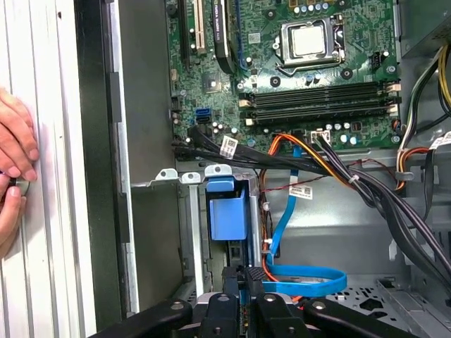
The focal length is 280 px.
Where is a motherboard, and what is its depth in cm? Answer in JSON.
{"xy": [304, 68], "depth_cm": 30.2}
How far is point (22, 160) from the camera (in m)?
0.364
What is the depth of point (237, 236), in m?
0.175
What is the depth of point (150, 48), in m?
0.262
